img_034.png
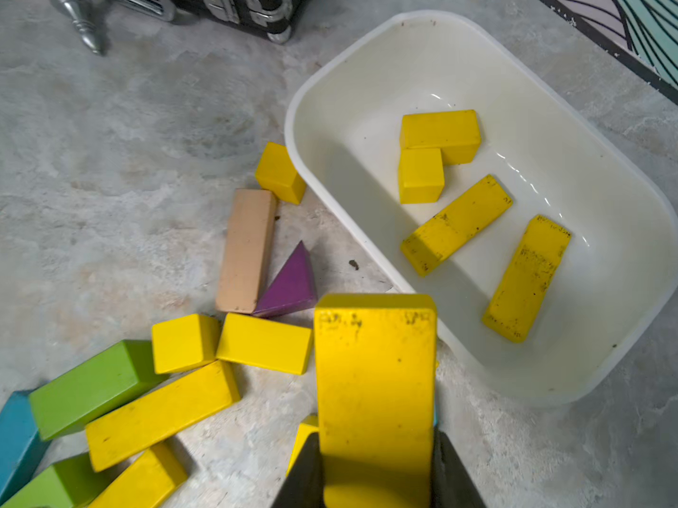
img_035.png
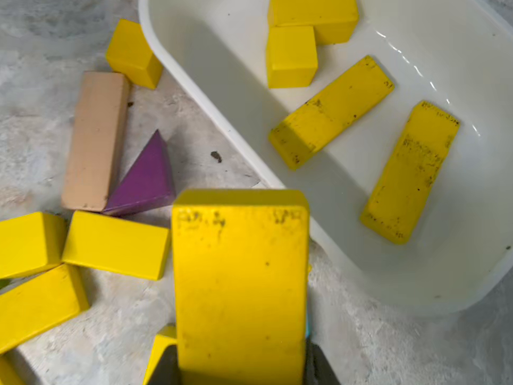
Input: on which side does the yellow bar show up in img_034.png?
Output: right
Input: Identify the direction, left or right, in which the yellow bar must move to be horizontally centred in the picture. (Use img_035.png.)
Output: left
